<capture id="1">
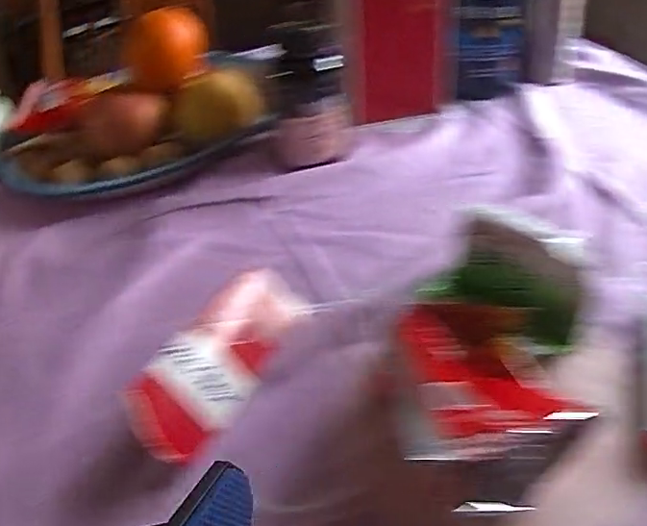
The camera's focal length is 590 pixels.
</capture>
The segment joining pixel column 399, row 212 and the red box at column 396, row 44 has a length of 18.6 centimetres.
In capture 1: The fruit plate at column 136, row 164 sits 50.1 centimetres from the camera.
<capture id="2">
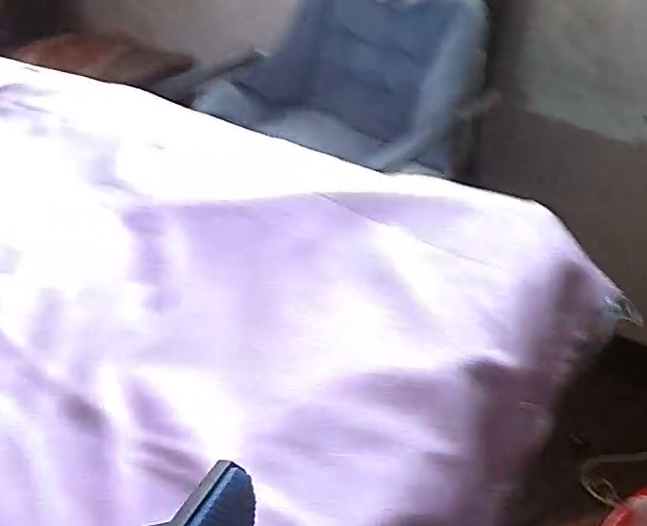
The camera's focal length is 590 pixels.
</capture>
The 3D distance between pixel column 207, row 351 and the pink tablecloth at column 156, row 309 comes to 4.6 centimetres.
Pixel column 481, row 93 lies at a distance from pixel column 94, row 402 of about 85.5 centimetres.
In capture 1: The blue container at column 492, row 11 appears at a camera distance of 52.9 centimetres.
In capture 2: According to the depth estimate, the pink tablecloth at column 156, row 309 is 30.2 centimetres from the camera.
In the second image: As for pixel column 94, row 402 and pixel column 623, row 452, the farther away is pixel column 623, row 452.
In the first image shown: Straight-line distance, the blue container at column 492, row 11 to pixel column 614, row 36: 122.9 centimetres.
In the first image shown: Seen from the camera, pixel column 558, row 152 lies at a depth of 47.3 centimetres.
